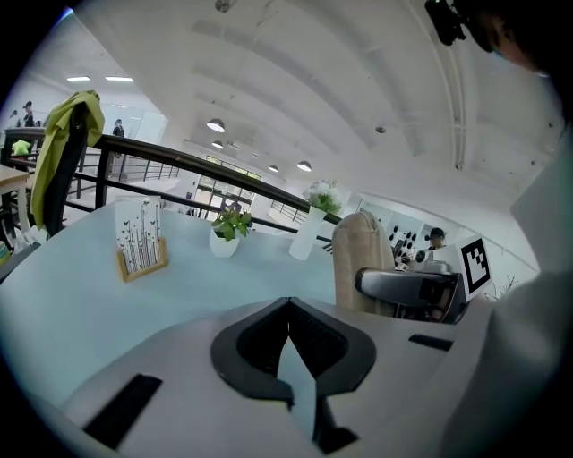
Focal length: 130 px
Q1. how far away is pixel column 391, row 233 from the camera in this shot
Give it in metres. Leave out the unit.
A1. 3.948

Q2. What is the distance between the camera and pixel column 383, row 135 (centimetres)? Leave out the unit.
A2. 247.6

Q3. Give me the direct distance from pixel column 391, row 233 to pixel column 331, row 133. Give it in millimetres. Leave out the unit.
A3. 3762

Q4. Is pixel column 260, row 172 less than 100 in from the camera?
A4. No.

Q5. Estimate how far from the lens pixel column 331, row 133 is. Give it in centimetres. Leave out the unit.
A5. 337.9

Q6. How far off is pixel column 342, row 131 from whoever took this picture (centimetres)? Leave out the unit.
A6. 308.9

